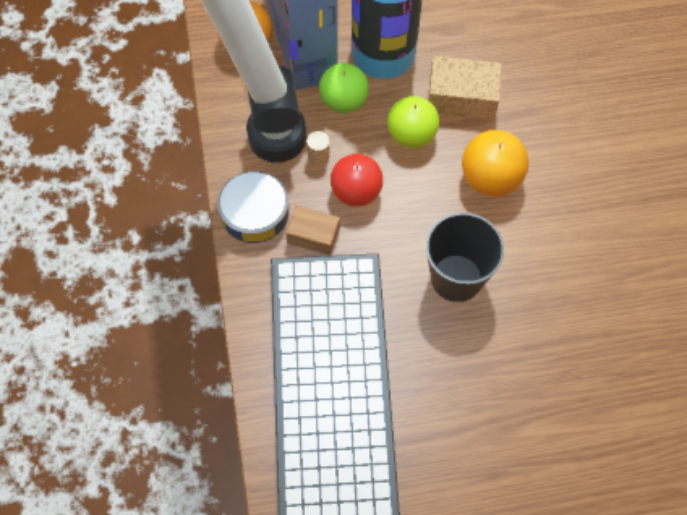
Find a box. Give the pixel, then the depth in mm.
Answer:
[465,88], 1244 mm

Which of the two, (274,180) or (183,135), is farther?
(183,135)

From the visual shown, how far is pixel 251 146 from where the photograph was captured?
1240mm

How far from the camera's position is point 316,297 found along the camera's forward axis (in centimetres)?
115.5

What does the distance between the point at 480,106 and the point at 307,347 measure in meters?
0.388

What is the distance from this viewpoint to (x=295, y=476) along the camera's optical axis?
1068 mm

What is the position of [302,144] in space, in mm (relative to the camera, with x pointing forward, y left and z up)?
(1241, 52, 142)

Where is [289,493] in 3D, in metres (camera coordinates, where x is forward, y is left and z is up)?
(1.061, 0.058, -0.253)

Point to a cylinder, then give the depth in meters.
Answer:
[318, 148], 1.213 meters

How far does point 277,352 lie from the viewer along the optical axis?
3.707 ft

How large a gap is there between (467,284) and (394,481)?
0.230 meters

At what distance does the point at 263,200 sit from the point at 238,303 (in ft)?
0.420

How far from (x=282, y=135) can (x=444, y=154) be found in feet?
0.688

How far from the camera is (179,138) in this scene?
204.8 cm

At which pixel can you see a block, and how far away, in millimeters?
(313, 230), 1175 millimeters

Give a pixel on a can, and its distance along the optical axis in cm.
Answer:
[253, 206], 118.4 cm

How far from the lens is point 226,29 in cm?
101.7

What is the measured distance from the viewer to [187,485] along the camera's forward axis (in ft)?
5.751

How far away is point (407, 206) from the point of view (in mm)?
1224
